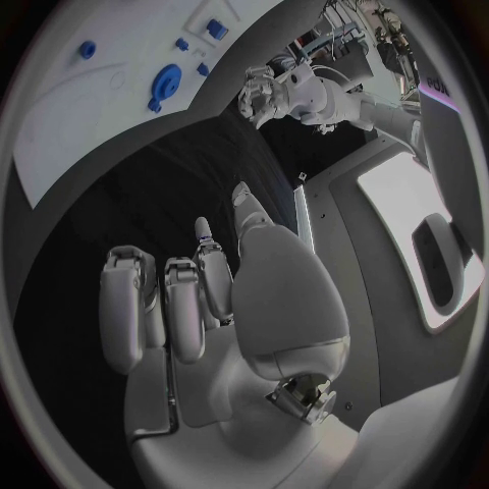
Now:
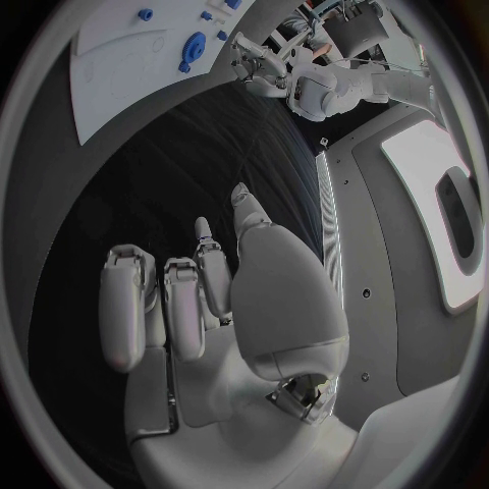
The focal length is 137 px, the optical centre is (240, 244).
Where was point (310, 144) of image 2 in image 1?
[289, 178]
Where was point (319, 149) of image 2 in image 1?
[297, 183]
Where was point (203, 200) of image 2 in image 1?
[176, 242]
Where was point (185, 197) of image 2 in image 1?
[158, 238]
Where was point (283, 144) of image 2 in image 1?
[263, 179]
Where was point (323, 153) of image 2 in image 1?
[301, 187]
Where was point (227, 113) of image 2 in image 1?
[209, 146]
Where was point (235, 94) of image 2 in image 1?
[219, 125]
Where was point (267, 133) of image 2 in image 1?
[248, 168]
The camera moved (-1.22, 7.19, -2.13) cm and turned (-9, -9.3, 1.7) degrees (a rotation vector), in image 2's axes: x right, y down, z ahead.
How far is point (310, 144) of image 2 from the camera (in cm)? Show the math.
Match in image 1: (289, 178)
Lens distortion: too large to triangulate
Depth ≈ 262.6 cm
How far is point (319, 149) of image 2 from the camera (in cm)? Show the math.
Match in image 1: (297, 183)
Lens distortion: too large to triangulate
Depth ≈ 266.0 cm
